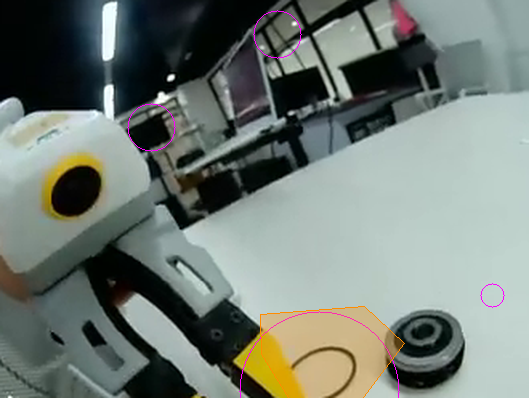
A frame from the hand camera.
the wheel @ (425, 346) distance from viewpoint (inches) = 5
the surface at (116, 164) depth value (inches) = 5
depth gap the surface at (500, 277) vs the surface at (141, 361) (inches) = 3
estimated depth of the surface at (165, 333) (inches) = 11
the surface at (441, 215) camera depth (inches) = 12
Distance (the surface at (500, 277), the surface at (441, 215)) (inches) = 5
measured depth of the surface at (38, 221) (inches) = 4
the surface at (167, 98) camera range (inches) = 173
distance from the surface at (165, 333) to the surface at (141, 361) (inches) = 7
